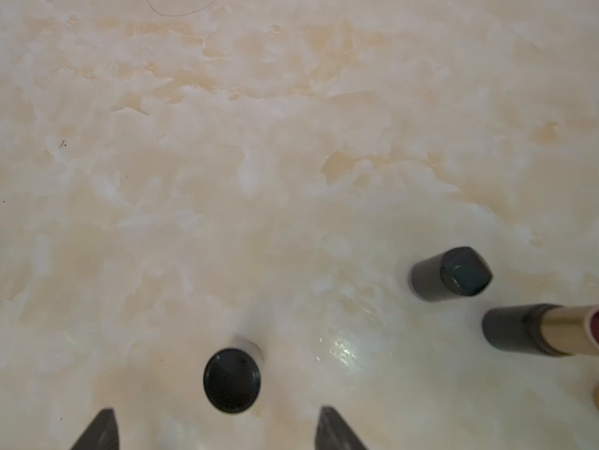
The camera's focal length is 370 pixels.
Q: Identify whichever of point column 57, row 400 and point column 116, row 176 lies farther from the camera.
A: Point column 116, row 176
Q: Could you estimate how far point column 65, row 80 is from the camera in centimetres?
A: 23.0 centimetres
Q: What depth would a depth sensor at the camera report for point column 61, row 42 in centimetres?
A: 23.7 centimetres
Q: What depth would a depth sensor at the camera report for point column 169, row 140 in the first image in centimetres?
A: 22.5 centimetres
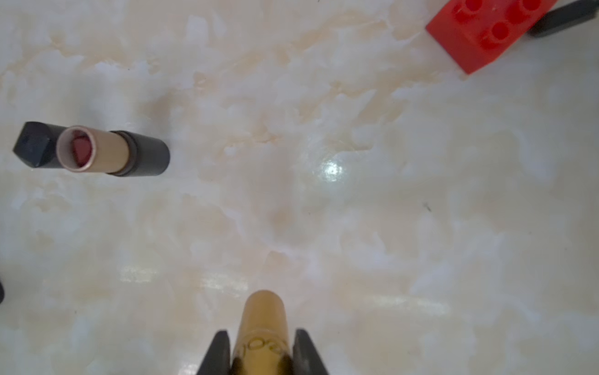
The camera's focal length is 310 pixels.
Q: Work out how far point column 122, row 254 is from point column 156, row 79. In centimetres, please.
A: 9.1 centimetres
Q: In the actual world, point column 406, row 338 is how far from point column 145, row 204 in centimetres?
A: 14.9 centimetres
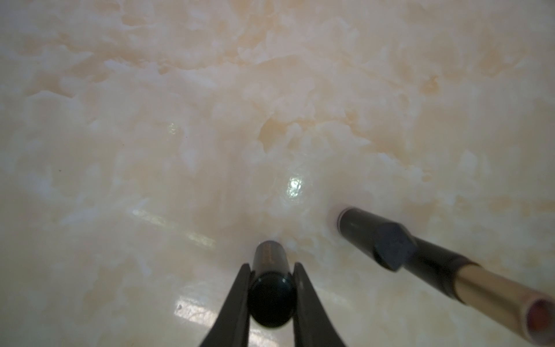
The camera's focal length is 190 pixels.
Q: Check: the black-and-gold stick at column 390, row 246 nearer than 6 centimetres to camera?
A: Nope
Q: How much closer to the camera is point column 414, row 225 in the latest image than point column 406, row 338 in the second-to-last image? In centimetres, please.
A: 3.6 centimetres
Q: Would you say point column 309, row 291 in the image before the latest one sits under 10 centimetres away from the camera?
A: Nope
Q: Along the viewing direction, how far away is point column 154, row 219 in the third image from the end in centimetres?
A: 21.2 centimetres
